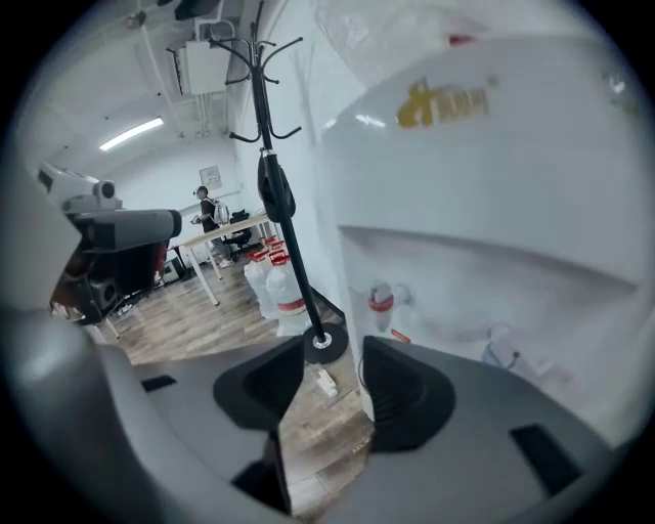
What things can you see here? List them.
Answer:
coat rack, white jugs, table, person, white machine, gripper
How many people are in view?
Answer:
There is one person in view.
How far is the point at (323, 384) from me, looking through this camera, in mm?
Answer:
656 mm
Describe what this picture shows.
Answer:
A wide-angle view past a gripper's two fingers shows a room with a wood-look floor, a black coat rack, white plastic jugs, a table and a person in the background.
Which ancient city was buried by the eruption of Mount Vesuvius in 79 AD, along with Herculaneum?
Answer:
Pompeii was buried by that eruption.
